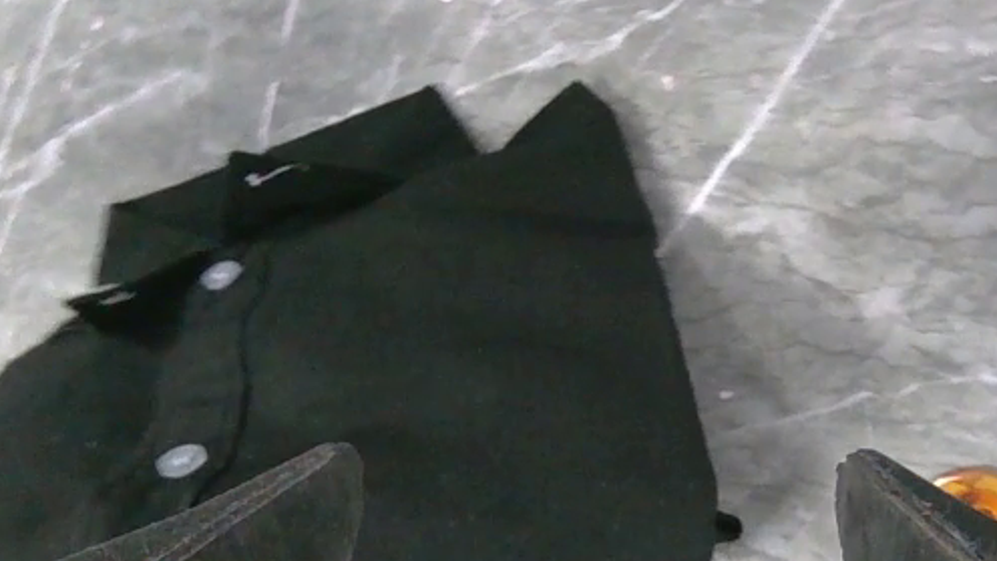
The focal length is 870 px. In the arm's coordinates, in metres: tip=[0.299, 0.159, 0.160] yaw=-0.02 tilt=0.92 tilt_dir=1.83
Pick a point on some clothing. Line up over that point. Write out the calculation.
Clothing: at (386, 292)
Going straight down, the gripper lands at: (769, 416)
Gap right in the image ≈ -0.116 m
Gap up in the image ≈ 0.041 m
Image right, in the arm's axes = (cos(yaw), sin(yaw)) = (cos(-0.02), sin(-0.02)) = (1.000, -0.020)
Image up, in the arm's axes = (-sin(yaw), cos(yaw)) = (0.020, 1.000)
Move = gap right · image right + gap up · image up = -0.116 · (1.000, -0.020) + 0.041 · (0.020, 1.000) = (-0.115, 0.043) m
Goal = tip + move = (0.299, 0.159) + (-0.115, 0.043) = (0.184, 0.202) m
Length of the move = √((-0.115)² + 0.043²) = 0.123 m
Lined up before moving (within 0.02 m)? 0.123 ≥ 0.02, so no
